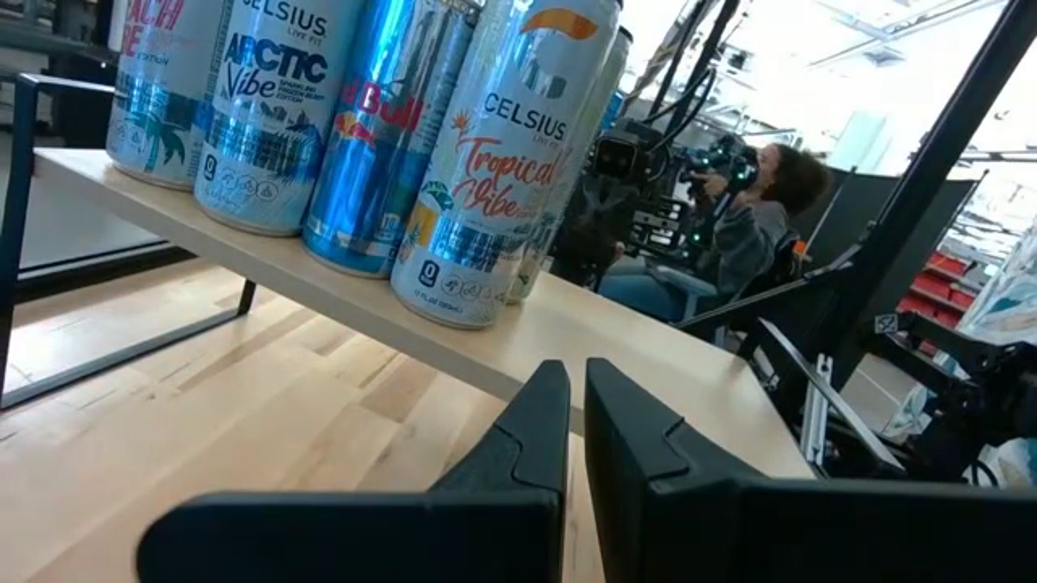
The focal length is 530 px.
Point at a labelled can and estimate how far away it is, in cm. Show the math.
Pixel: (503, 156)
Opposite edges: (442, 131), (563, 173)
Apparent size = √((563 - 442)² + (173 - 131)²) = 128 px
True size ≈ 5.5 cm
Depth = focal length · true size / apparent size = 530 · 5.5 / 128 = 22.8 cm
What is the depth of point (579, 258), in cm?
73.1
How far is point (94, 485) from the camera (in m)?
0.269
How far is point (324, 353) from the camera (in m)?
0.466
